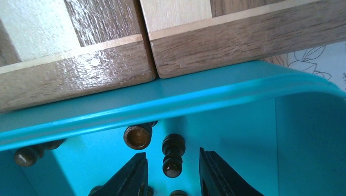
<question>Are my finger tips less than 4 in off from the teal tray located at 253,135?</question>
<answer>yes</answer>
